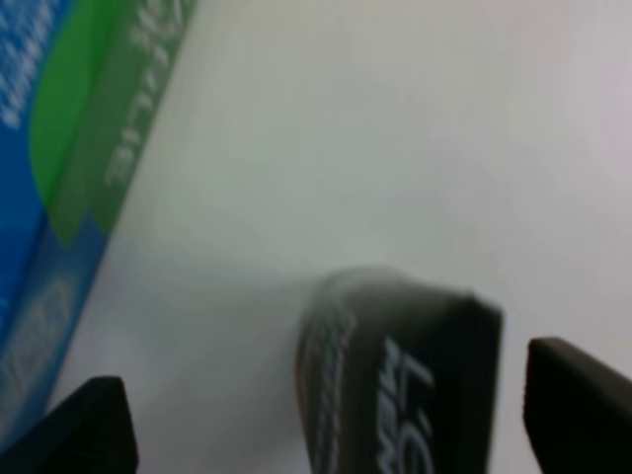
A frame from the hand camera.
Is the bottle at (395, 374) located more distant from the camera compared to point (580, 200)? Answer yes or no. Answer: No.
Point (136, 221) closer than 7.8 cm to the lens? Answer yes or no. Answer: No.
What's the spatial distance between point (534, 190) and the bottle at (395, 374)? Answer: 12.0 cm.
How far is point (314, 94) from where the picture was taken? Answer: 18.2 cm.
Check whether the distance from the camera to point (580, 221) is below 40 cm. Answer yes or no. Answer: Yes.
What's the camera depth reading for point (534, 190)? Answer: 18.4 cm.
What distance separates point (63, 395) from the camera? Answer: 19.2 cm.
